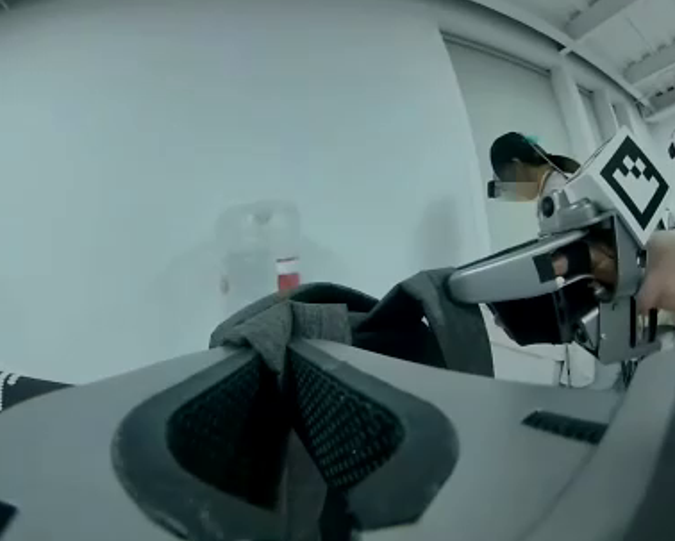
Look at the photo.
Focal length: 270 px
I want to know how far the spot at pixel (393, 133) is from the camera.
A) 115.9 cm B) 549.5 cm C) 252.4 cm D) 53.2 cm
A) 115.9 cm
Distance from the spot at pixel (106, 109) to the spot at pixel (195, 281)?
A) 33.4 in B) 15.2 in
A) 33.4 in
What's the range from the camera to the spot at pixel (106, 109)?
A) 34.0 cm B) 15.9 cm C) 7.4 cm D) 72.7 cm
D) 72.7 cm
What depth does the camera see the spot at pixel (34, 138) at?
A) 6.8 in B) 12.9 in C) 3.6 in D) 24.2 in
D) 24.2 in
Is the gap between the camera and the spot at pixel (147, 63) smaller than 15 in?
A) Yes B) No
B) No
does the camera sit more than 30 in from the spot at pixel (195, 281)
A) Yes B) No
A) Yes
